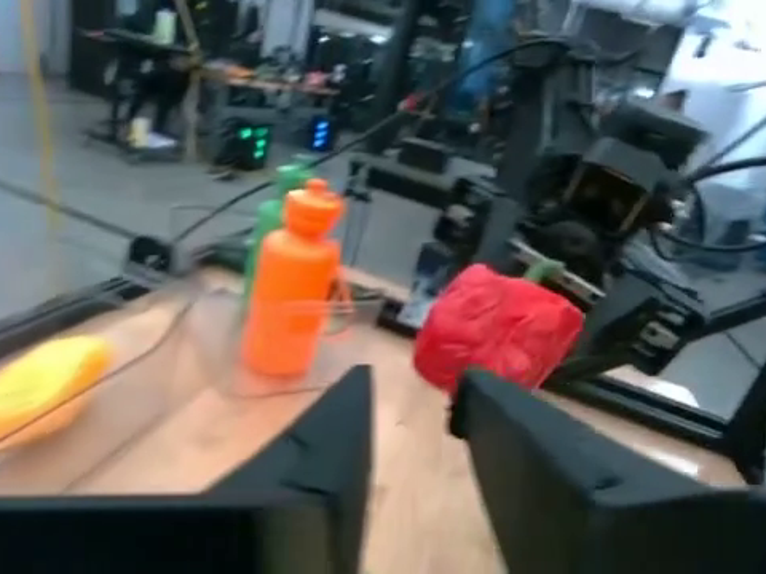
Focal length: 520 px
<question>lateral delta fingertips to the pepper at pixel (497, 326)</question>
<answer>56 millimeters right</answer>
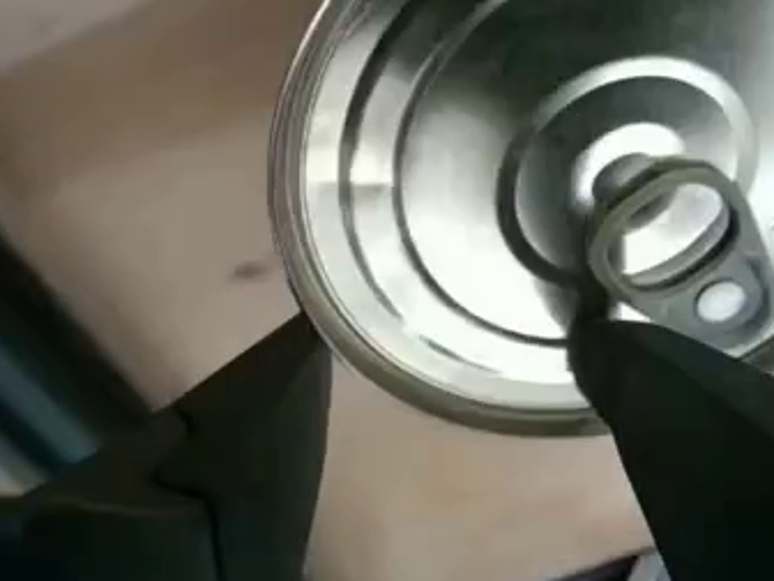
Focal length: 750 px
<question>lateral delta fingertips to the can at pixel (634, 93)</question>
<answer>22 millimeters right</answer>
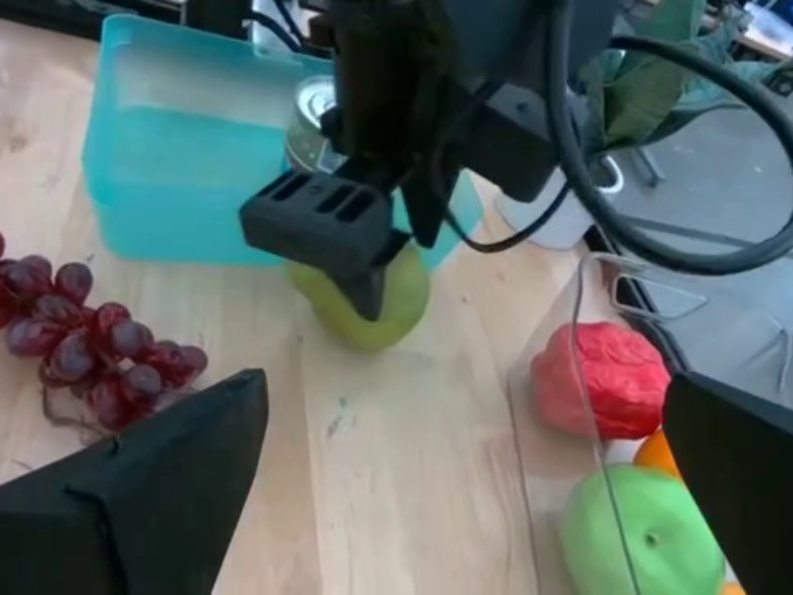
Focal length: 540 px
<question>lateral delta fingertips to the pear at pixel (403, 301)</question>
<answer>15 millimeters left</answer>
